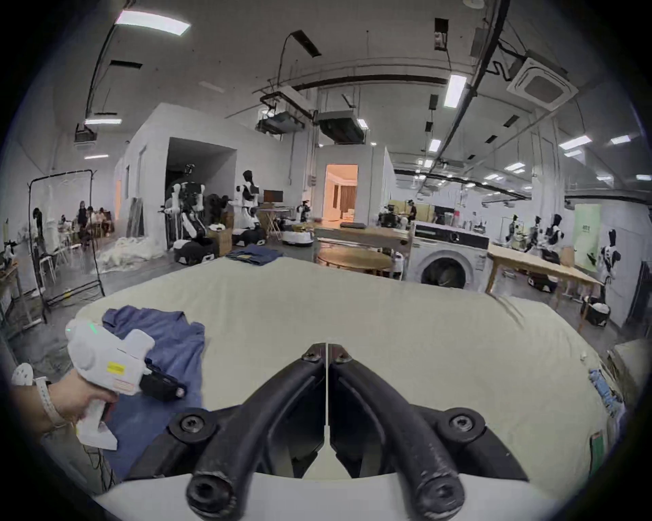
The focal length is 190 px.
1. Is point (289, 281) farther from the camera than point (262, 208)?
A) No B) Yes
A) No
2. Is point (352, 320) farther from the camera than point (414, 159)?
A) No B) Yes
A) No
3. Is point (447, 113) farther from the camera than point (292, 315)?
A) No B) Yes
B) Yes
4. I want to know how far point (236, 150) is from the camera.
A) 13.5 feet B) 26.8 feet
A) 13.5 feet
